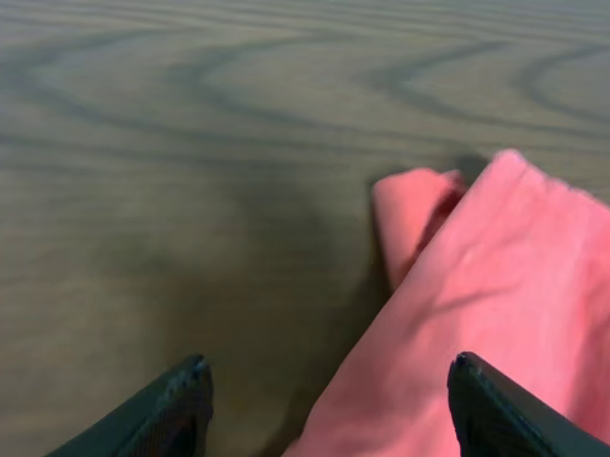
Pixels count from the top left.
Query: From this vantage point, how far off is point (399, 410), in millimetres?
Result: It's roughly 144 mm from the lens.
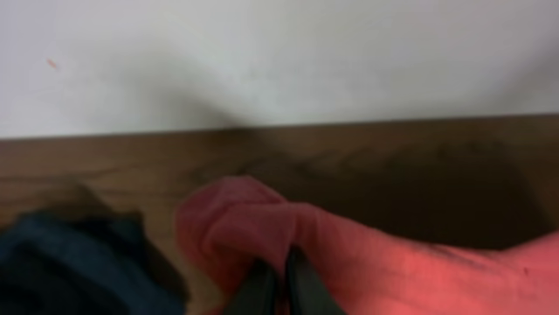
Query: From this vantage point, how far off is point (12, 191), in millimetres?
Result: It's roughly 454 mm from the lens.
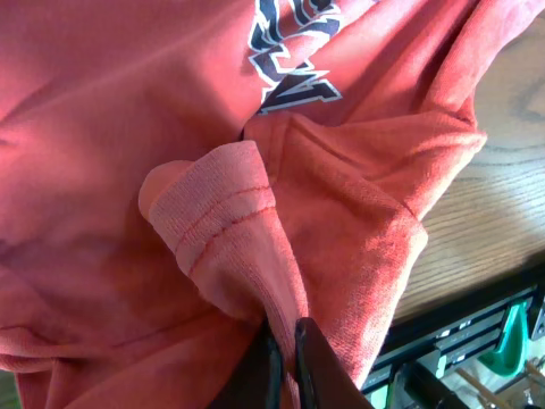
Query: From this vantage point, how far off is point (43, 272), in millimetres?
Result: It's roughly 162 mm from the lens.
